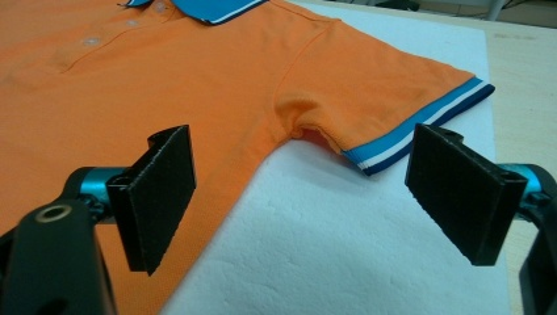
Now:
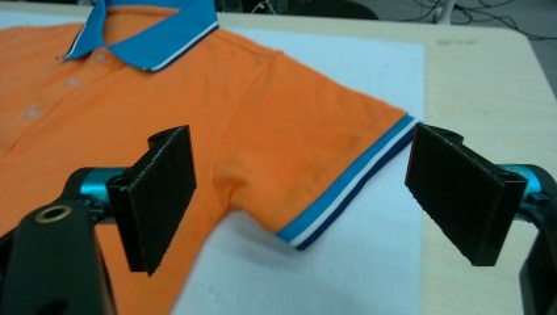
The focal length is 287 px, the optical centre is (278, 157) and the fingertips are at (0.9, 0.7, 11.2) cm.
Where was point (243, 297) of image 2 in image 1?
[306, 213]
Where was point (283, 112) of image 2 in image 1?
[343, 65]
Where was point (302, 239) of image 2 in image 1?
[374, 163]
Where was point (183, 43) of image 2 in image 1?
[241, 5]
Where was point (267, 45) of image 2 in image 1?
[324, 14]
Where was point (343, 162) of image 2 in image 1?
[410, 108]
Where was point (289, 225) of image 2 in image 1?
[361, 147]
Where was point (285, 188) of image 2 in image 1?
[352, 121]
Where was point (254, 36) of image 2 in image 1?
[311, 7]
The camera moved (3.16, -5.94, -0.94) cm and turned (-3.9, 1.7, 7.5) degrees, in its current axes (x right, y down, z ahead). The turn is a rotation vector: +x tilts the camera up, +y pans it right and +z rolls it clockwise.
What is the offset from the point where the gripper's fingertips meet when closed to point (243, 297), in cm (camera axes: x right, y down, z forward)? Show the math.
Match in image 1: (306, 213)
Lens distortion: small
Corrected for the turn = (306, 213) rotated by (3.9, -1.7, -7.5) degrees = (303, 189)
Shift in y = 189 − 297 = -108 px
Pixels from centre = 189 − 157 = 32 px
Depth = (focal length × move down − pixels from centre × move ahead) ÷ shift = (287 × (-5.94) − 32 × (-0.94)) ÷ (-108) = (-1704.78 − (-30.08)) ÷ (-108) = -1674.7 ÷ (-108) = 15.5 cm
Right of the camera = (x − centre x) × depth ÷ focal length = (243 − 278) × 15.5 ÷ 287 = -1.9 cm
Down from the camera = (y − centre y) × depth ÷ focal length = (297 − 157) × 15.5 ÷ 287 = 7.6 cm
From the fingertips = (right, down, depth) − fingertips = (-1.9, 7.6, 15.5) − (0.9, 0.7, 11.2) = (-2.8, 6.9, 4.3) cm
Is that point where the fingertips would close? no
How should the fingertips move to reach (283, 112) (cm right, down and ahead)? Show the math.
Match in image 1: (343, 65)
Lens distortion: small
Corrected for the turn = (343, 65) rotated by (3.9, -1.7, -7.5) degrees = (322, 36)
Shift in y = 36 − 112 = -76 px
Pixels from centre = 36 − 157 = -121 px
Depth = (focal length × move down − pixels from centre × move ahead) ÷ shift = (287 × (-5.94) − (-121) × (-0.94)) ÷ (-76) = (-1704.78 − 113.74) ÷ (-76) = -1818.52 ÷ (-76) = 23.9 cm
Right of the camera = (x − centre x) × depth ÷ focal length = (283 − 278) × 23.9 ÷ 287 = 0.4 cm
Down from the camera = (y − centre y) × depth ÷ focal length = (112 − 157) × 23.9 ÷ 287 = -3.7 cm
From the fingertips = (right, down, depth) − fingertips = (0.4, -3.7, 23.9) − (0.9, 0.7, 11.2) = (-0.5, -4.4, 12.7) cm
Is that point where the fingertips would close? no
